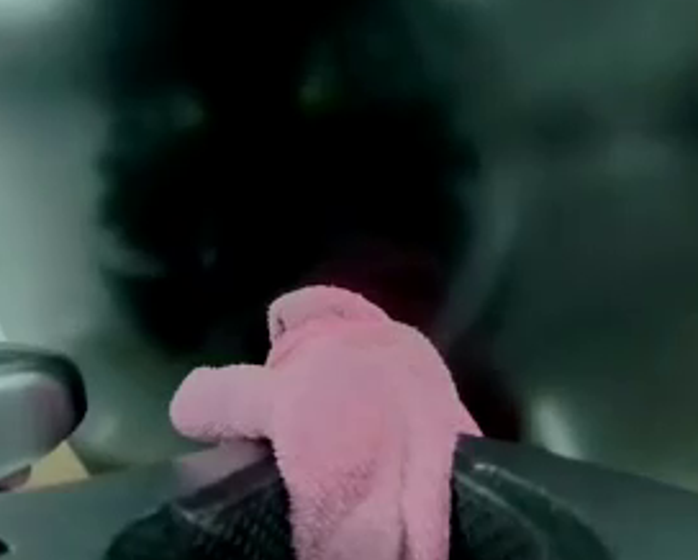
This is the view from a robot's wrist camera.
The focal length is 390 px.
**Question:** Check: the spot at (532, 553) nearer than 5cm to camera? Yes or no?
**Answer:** no

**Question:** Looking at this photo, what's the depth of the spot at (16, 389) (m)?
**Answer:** 0.08

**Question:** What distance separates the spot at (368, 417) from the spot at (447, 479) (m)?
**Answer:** 0.03

